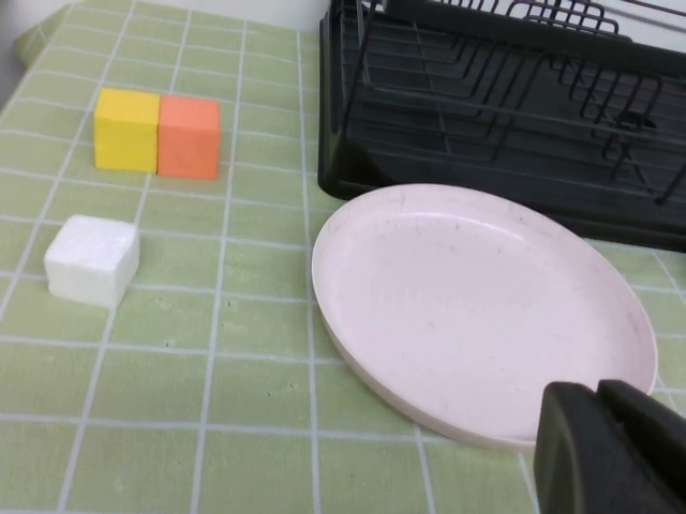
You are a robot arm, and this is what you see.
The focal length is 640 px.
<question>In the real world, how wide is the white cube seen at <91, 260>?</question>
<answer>0.043 m</answer>
